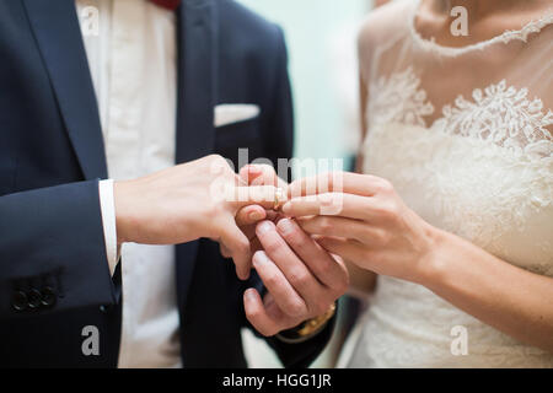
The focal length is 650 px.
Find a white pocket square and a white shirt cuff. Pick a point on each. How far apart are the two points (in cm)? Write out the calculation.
White pocket square: at (235, 113), depth ≈ 83.7 cm
White shirt cuff: at (108, 221), depth ≈ 62.1 cm
Offset across the image ≈ 17.0 cm
Depth offset = 83.7 - 62.1 = 21.6 cm
Distance = √(offset across the image² + depth offset²) = √(17.0² + 21.6²) = 27.5 cm
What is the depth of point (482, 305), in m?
0.673
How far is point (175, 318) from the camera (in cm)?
82.7
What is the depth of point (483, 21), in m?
0.766
